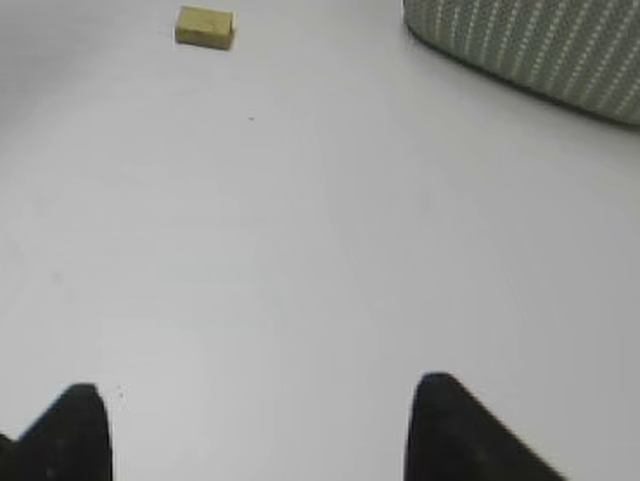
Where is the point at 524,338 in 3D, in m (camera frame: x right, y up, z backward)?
(0.096, -0.046, -0.405)

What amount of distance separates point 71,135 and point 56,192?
41 millimetres

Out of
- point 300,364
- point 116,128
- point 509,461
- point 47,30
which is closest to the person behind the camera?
point 509,461

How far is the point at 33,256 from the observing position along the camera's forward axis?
0.40 metres

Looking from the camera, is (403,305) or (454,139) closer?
(403,305)

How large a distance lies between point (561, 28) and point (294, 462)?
27.2cm

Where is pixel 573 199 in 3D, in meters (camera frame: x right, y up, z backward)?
(0.135, 0.021, -0.465)

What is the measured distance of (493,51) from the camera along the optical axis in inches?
19.67

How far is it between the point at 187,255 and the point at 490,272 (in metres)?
0.15

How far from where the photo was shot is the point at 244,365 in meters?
0.38

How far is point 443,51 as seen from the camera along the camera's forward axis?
0.53 m

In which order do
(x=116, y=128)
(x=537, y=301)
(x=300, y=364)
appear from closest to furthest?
(x=300, y=364)
(x=537, y=301)
(x=116, y=128)

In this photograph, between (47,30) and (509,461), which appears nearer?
(509,461)

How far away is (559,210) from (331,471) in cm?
19.7

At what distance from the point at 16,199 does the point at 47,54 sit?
0.359 ft

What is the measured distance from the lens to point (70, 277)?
0.40 metres

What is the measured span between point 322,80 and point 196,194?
0.379 ft

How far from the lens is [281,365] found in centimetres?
38.1

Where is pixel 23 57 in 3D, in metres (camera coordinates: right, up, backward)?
(-0.170, 0.105, -0.485)

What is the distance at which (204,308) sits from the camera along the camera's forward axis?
39.5 cm

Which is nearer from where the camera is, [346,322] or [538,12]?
[346,322]

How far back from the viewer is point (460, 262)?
0.43m

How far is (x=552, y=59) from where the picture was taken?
48.5 cm
